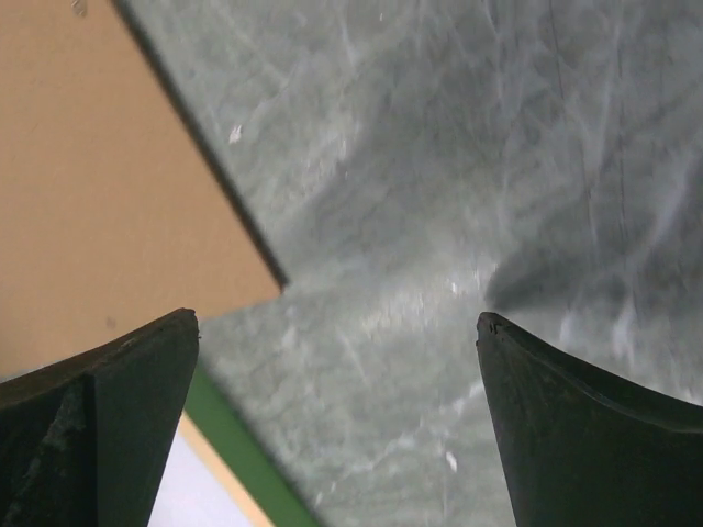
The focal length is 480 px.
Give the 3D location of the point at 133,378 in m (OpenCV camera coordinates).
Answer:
(-0.049, 0.026, 0.106)

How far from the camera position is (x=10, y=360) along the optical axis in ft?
0.975

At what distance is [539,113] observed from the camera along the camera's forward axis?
12.4cm

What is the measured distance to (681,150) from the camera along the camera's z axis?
0.379ft

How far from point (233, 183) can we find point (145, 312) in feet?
0.296

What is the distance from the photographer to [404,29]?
12.6cm

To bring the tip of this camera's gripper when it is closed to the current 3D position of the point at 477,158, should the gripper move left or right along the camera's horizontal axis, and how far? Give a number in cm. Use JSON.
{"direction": "right", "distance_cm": 4.1}

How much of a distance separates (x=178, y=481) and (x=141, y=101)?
236mm

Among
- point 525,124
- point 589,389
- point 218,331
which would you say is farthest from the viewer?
point 218,331

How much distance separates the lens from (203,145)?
168mm

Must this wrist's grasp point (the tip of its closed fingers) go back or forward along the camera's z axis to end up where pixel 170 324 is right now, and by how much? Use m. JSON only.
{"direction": "back", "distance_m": 0.020}

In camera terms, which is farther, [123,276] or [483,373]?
[123,276]

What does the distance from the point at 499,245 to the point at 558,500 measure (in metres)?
0.075

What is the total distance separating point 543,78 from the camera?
0.119 meters

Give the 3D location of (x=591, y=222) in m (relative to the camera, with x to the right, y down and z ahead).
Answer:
(0.067, -0.011, 0.132)

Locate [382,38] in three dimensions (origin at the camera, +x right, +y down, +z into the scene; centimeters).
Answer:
(0.8, -6.1, 12.9)

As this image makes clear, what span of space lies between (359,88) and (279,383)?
13.5 cm

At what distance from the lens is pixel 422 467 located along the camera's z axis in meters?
0.206

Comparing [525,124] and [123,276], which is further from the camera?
[123,276]

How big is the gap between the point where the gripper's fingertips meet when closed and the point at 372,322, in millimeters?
32

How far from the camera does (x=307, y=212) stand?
0.165 meters

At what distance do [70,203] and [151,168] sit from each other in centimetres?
5.4

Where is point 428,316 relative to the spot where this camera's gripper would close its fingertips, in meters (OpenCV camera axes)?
(0.032, 0.001, 0.018)

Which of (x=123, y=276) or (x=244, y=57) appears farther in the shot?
(x=123, y=276)

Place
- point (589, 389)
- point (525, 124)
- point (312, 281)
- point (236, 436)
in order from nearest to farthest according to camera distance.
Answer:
point (589, 389)
point (525, 124)
point (312, 281)
point (236, 436)

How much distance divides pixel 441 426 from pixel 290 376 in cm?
6.8

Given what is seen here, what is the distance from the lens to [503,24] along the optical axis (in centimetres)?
11.7
